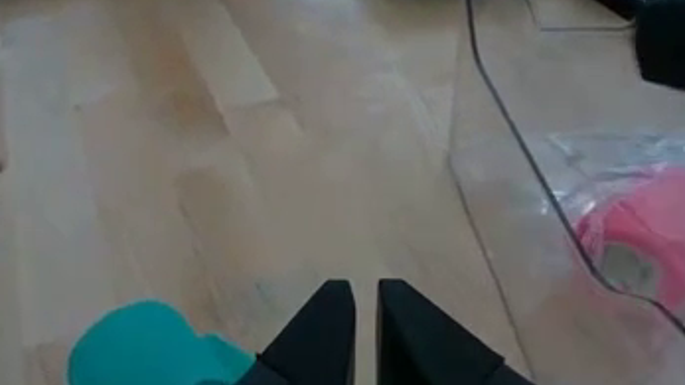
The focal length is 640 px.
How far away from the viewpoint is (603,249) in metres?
0.34

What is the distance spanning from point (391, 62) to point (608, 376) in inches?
10.35

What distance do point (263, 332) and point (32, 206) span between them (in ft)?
0.49

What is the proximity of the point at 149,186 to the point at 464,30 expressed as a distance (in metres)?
0.28

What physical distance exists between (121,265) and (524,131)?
0.850 ft

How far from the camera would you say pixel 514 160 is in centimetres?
39.3

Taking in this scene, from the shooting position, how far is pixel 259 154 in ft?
1.24

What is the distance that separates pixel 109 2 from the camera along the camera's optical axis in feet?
1.66

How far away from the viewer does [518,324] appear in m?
0.30

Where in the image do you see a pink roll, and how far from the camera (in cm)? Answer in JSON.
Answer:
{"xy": [654, 231], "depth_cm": 34.0}

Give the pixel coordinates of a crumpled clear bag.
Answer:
[605,162]

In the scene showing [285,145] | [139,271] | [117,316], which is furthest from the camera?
[285,145]

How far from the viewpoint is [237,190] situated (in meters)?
0.35

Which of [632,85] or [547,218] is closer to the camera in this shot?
[547,218]

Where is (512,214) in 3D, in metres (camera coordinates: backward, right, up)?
(-0.357, 0.091, -0.012)

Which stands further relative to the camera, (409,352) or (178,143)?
(178,143)

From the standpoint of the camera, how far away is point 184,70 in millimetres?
440

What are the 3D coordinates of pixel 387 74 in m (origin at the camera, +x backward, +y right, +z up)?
(-0.455, 0.031, 0.083)

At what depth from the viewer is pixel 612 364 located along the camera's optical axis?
29.0 centimetres
